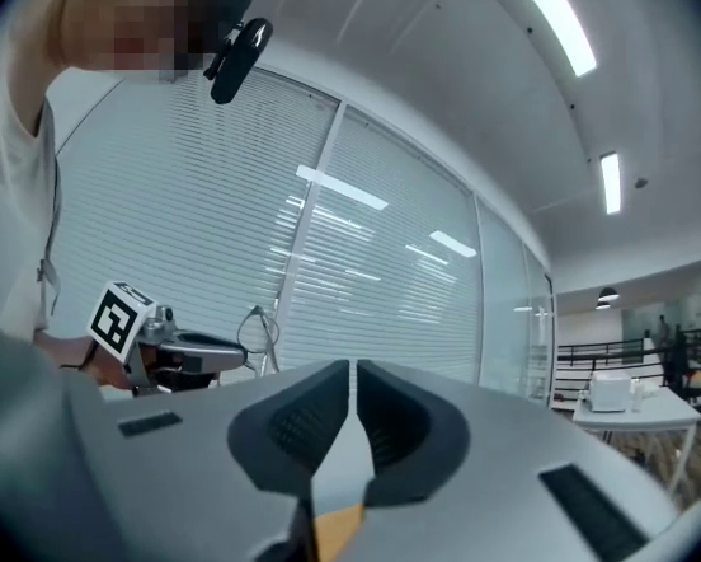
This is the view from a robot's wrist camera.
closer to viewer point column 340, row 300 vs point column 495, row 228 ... Point column 340, row 300
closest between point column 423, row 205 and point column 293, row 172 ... Point column 293, row 172
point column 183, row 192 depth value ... 43 cm
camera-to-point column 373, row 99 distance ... 86 cm
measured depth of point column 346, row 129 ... 75 cm
